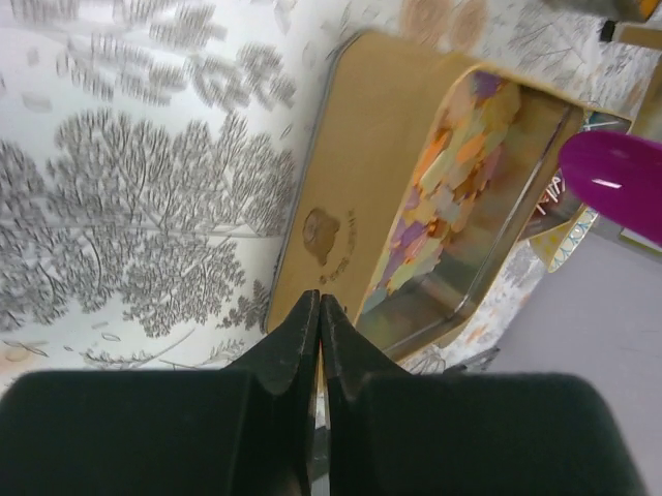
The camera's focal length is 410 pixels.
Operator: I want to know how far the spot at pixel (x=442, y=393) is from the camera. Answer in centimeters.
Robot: Its depth is about 3.2 cm.
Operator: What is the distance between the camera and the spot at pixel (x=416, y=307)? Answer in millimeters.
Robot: About 328 mm.
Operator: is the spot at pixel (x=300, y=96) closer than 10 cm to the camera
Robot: no
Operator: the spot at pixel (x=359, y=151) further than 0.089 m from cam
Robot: yes
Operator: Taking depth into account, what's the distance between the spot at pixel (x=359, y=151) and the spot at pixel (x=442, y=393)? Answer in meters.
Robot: The distance is about 0.150 m.
